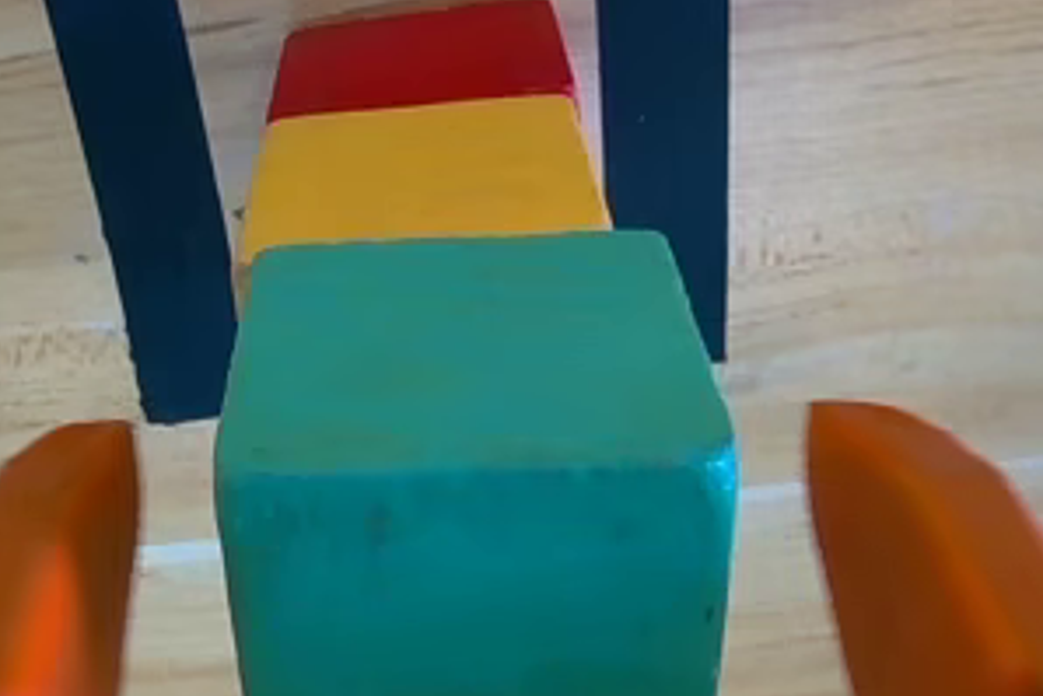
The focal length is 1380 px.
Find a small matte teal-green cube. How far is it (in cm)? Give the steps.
Position in the image: (474, 456)
Edge pixels: (223, 544), (733, 516)
Apparent size = √((733 − 223)² + (544 − 516)²) = 511 px
Physical size ≈ 3.9 cm
Distance = focal length × physical size / apparent size = 1380 × 3.9 / 511 = 10.5 cm
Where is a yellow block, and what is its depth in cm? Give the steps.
Position in the image: (488, 166)
Edge pixels: (247, 212), (583, 144)
Apparent size = √((583 − 247)² + (212 − 144)²) = 343 px
Physical size ≈ 3.9 cm
Distance = focal length × physical size / apparent size = 1380 × 3.9 / 343 = 15.7 cm
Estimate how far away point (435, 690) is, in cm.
11.3
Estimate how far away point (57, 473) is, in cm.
12.3
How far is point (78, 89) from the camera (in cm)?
21.3
